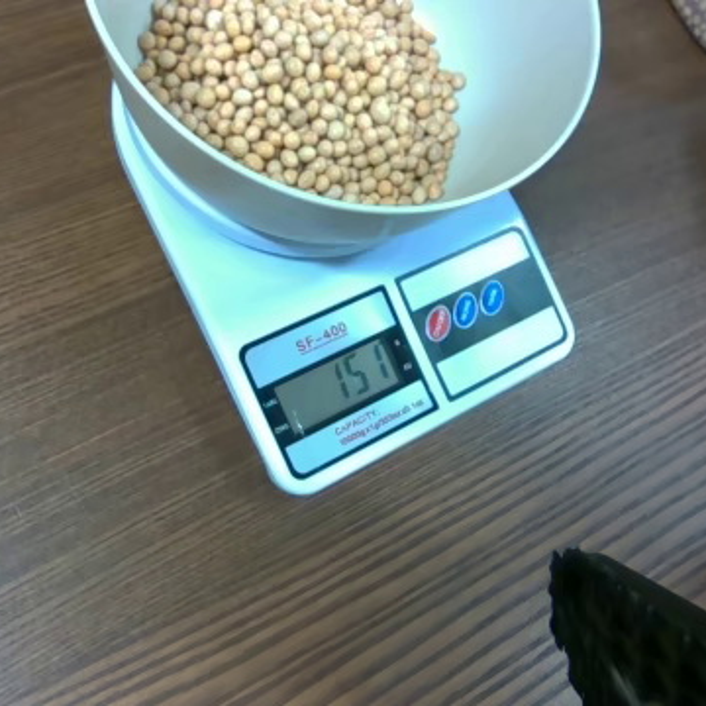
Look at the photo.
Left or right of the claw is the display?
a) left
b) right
b) right
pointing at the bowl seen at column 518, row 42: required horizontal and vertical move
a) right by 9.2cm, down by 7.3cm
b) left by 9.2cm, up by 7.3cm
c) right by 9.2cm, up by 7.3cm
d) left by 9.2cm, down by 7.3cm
c) right by 9.2cm, up by 7.3cm
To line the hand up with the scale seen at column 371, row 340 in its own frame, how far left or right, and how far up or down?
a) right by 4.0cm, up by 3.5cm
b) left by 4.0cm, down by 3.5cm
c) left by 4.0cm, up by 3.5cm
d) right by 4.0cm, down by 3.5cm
d) right by 4.0cm, down by 3.5cm
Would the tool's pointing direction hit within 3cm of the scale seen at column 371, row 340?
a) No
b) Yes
a) No
